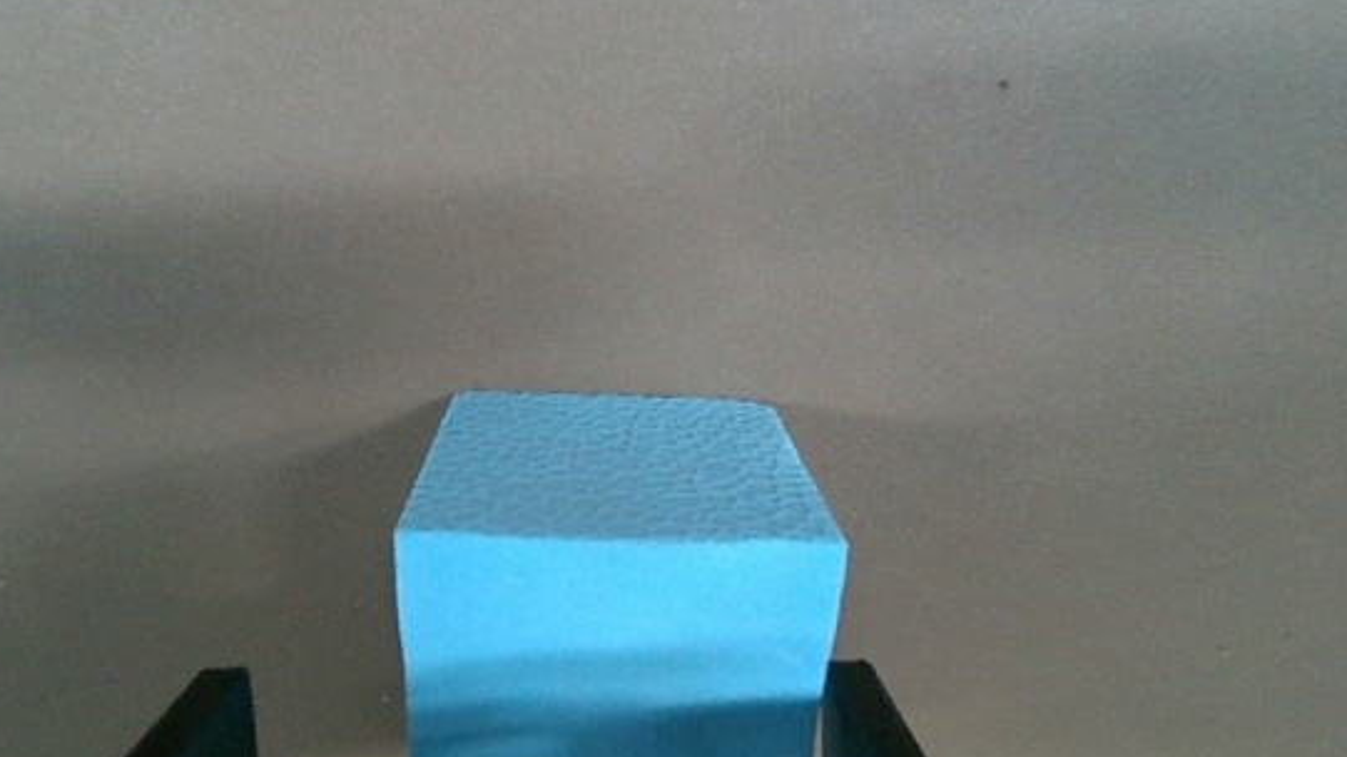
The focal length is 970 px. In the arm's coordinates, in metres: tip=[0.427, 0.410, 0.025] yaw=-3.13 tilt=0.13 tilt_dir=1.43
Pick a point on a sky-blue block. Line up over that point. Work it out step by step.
Sky-blue block: at (623, 564)
Spot straight below the gripper: (540, 683)
Offset right in the picture ≈ 0.013 m
Offset up in the picture ≈ 0.039 m
Picture right, in the arm's axes = (cos(yaw), sin(yaw)) = (cos(-3.13), sin(-3.13)) = (-1.000, -0.012)
Picture up, in the arm's axes = (-sin(yaw), cos(yaw)) = (0.012, -1.000)
Move = offset right · picture right + offset up · picture up = 0.013 · (-1.000, -0.012) + 0.039 · (0.012, -1.000) = (-0.013, -0.039) m
Target = tip + move = (0.427, 0.410) + (-0.013, -0.039) = (0.414, 0.371) m
Distance to move = √((-0.013)² + (-0.039)²) = 0.041 m
Lined up already (within 0.02 m)? 0.041 ≥ 0.02, so no
